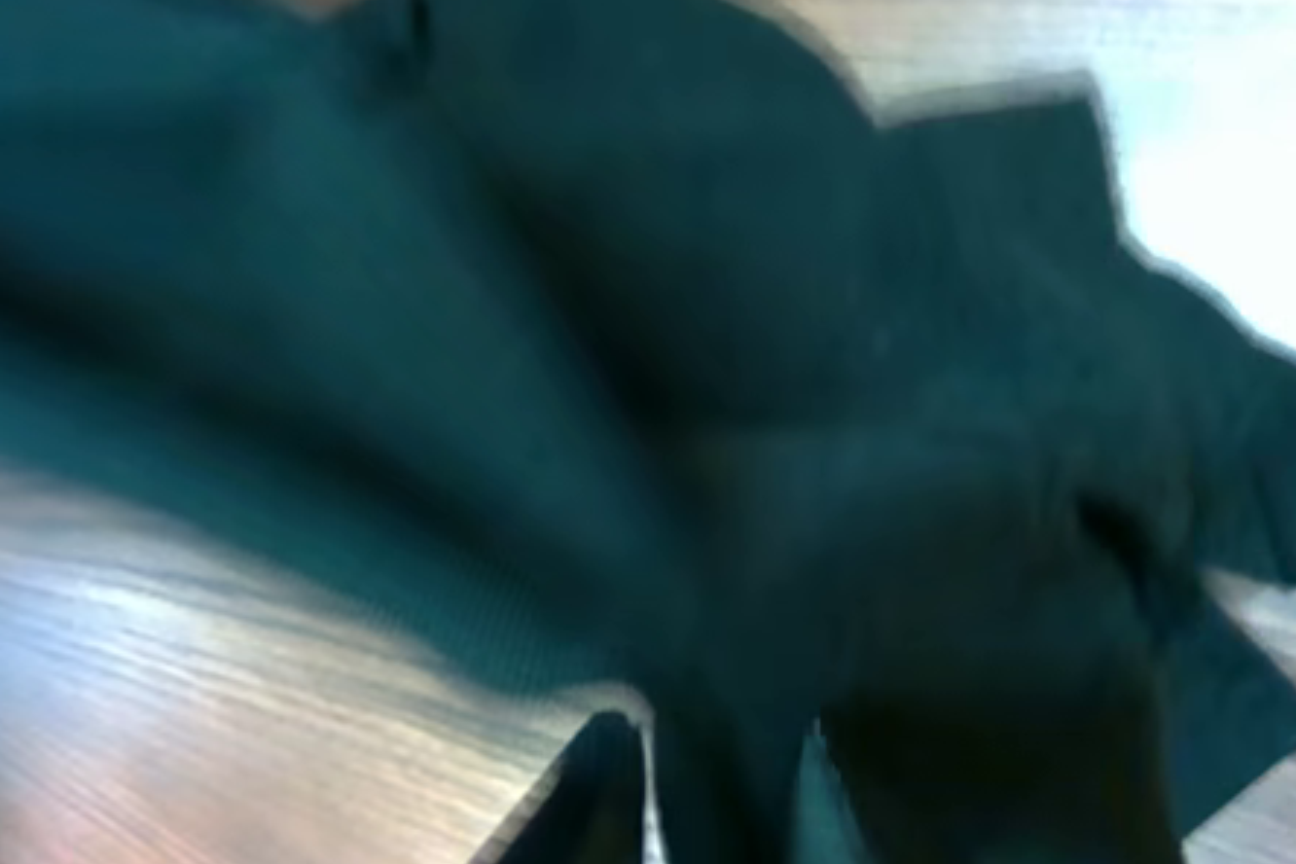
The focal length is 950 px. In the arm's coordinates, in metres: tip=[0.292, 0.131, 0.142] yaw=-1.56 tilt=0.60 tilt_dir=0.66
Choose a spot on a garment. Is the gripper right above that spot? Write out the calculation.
Garment: at (704, 380)
Spot straight below the gripper: (947, 585)
Offset right in the picture ≈ -0.067 m
Offset up in the picture ≈ 0.051 m
Picture right, in the arm's axes = (cos(yaw), sin(yaw)) = (cos(-1.56), sin(-1.56)) = (0.011, -1.000)
Picture up, in the arm's axes = (-sin(yaw), cos(yaw)) = (1.000, 0.011)
Move = offset right * picture right + offset up * picture up = -0.067 * (0.011, -1.000) + 0.051 * (1.000, 0.011) = (0.050, 0.068) m
Target = tip + move = (0.292, 0.131) + (0.050, 0.068) = (0.342, 0.199) m
Distance to move = sqrt(0.050^2 + 0.068^2) = 0.084 m
Lined up (within 0.02 m)? 0.084 >= 0.02, so no
